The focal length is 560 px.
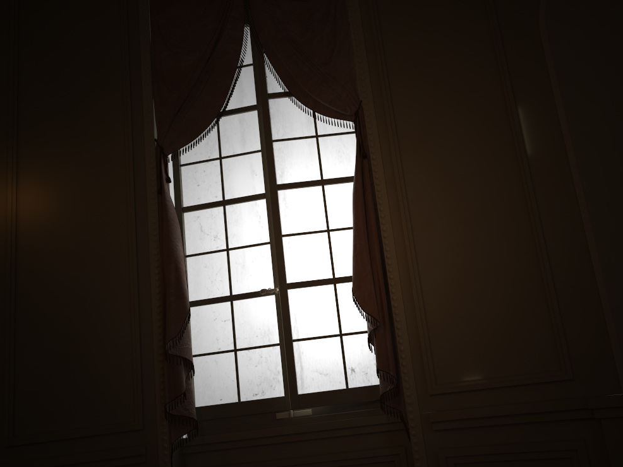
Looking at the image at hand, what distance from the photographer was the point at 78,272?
3.29 metres

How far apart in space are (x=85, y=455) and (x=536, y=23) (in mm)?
3235

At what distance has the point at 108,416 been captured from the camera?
308 centimetres

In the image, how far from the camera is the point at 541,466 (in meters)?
2.48

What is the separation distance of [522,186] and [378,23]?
1348 millimetres

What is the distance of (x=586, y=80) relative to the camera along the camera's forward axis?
2862mm

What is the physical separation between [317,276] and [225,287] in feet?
1.98

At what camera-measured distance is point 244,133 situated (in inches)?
147

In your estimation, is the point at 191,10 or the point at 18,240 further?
the point at 191,10

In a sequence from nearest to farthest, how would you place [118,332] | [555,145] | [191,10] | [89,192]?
1. [555,145]
2. [118,332]
3. [89,192]
4. [191,10]

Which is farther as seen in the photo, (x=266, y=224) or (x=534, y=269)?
(x=266, y=224)

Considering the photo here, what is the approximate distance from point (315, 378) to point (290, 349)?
0.72 ft

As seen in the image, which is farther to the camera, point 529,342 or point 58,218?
point 58,218

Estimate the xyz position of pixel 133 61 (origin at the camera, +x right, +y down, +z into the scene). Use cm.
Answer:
(-114, -110, 370)

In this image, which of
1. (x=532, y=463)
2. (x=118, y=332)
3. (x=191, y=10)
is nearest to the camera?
(x=532, y=463)

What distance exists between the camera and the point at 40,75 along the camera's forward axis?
3602 mm

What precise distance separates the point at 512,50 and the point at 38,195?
2782 mm

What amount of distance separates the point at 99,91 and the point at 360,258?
1987 mm

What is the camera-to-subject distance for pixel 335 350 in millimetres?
3183

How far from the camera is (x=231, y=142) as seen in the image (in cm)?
373

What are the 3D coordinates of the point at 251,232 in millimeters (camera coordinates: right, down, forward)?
(-378, -5, 3544)

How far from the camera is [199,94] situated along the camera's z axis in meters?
3.56

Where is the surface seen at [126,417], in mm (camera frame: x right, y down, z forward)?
(-1015, 1010, 3080)
